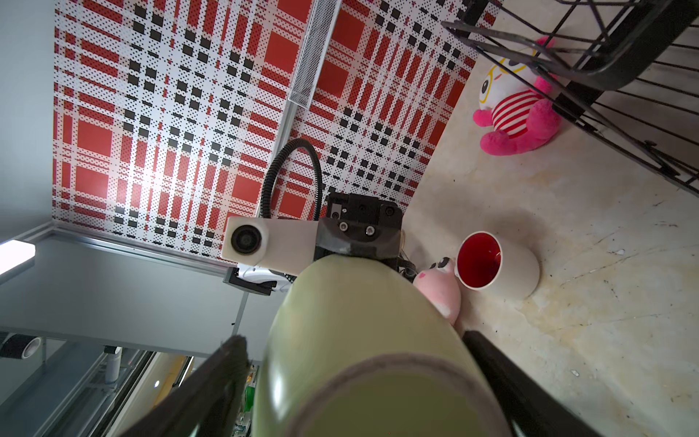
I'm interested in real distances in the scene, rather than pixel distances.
[request] Distance from the spot at pixel (87, 235) to the spot at pixel (193, 279)?
[reply] Roughly 29.9 centimetres
[request] Distance from the spot at pixel (613, 231) to the spot at pixel (346, 39)?
[reply] Roughly 66.1 centimetres
[request] Distance from the spot at pixel (118, 320) to the spot at pixel (269, 127)?
[reply] Roughly 83.1 centimetres
[request] At what distance from the camera does the spot at pixel (269, 127) appear?
[reply] Roughly 68.8 centimetres
[request] Which lies at a shorter distance from the camera: the spot at pixel (87, 235) or the spot at pixel (118, 320)?
[reply] The spot at pixel (87, 235)
